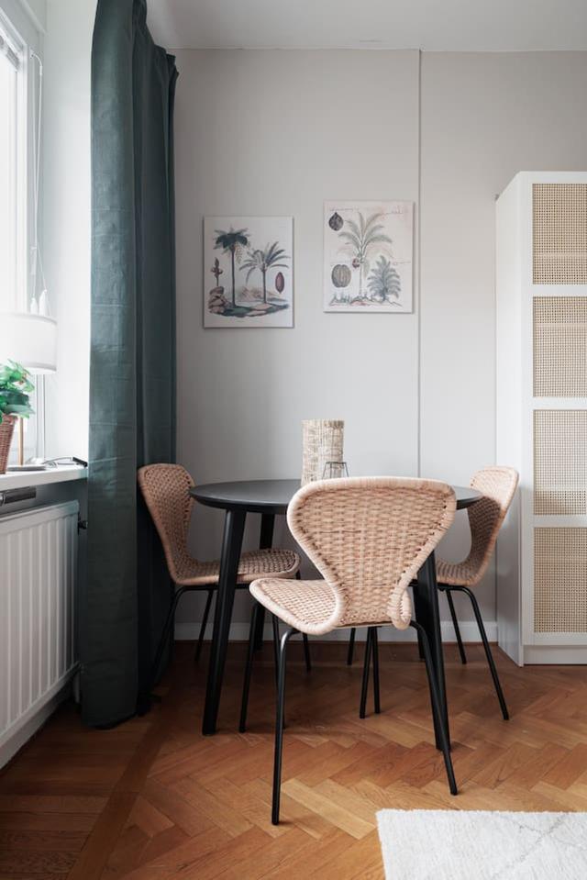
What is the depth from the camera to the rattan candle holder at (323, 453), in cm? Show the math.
Edge pixels: (321, 419), (320, 479)
True span across the view ≈ 21.9 cm
Span in pixels = √((321 - 320)² + (479 - 419)²) = 60 px
Focal length ≈ 590 px
Depth = focal length · true span / span in pixels = 590 · 21.9 / 60 = 215.3 cm
